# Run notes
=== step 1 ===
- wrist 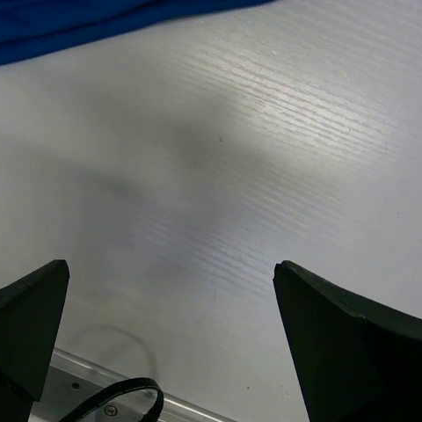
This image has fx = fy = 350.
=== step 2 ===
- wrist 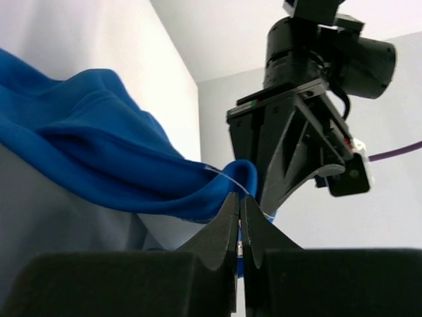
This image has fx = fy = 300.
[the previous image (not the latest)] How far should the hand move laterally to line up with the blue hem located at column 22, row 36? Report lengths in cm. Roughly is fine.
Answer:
8 cm left
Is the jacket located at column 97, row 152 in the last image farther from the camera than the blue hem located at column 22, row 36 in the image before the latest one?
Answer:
No
